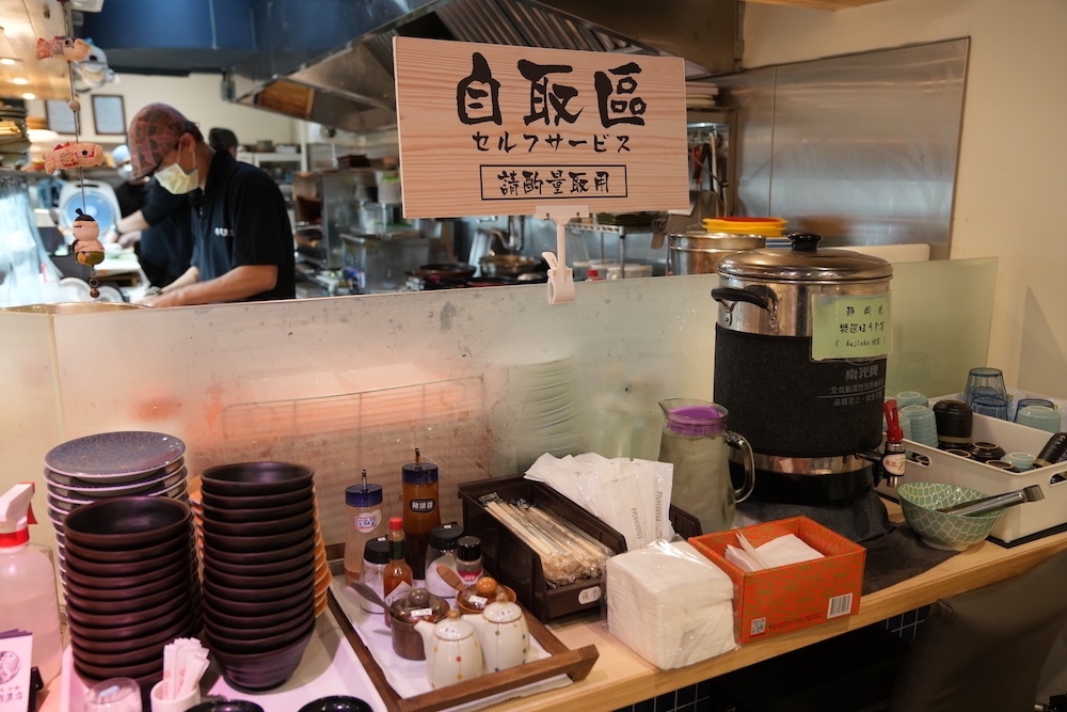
approx. length of the metal pot in kitchen at x=803, y=364: 1.3 feet
lens-to-purple bowl at x=129, y=586 distance: 4.0 feet
the purple bowl at x=129, y=586 / the orange tissue box larger: the orange tissue box
sensor-to-metal pot in kitchen at x=803, y=364 distance: 5.3 feet
